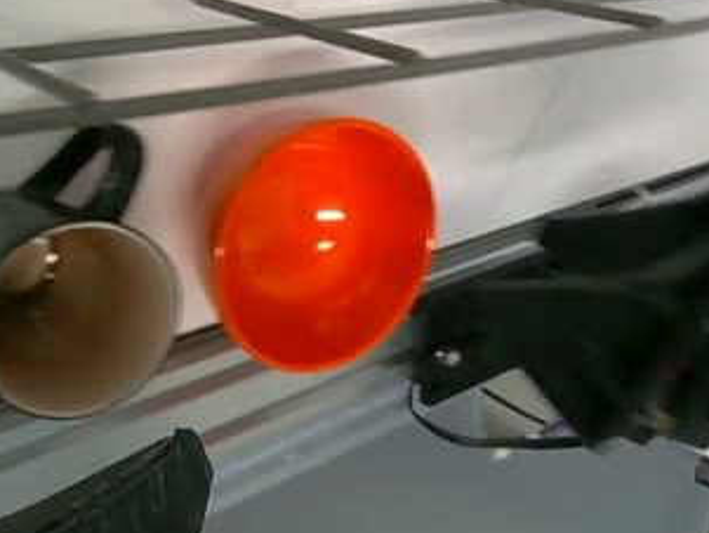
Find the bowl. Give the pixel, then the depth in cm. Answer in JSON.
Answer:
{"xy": [321, 239], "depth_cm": 43.0}

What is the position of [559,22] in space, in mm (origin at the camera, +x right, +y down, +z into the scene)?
(115, -136, 516)

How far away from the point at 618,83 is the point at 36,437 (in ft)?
1.260

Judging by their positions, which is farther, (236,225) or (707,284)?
(236,225)

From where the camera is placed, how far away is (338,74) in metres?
0.418

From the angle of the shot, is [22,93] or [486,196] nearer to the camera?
[22,93]

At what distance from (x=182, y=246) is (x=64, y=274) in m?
0.061

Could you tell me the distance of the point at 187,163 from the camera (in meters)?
0.409

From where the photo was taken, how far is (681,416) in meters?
0.317

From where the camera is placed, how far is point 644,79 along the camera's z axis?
579 millimetres

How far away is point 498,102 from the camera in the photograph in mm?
508

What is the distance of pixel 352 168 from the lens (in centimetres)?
42.0

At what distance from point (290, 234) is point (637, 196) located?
29.3 cm

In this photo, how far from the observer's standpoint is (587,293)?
0.319m

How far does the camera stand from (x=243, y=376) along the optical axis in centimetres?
46.2

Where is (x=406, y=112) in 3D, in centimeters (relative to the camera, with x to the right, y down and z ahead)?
(2.7, -7.7, 47.1)

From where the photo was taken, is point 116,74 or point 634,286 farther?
point 116,74

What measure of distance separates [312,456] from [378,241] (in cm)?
13.8
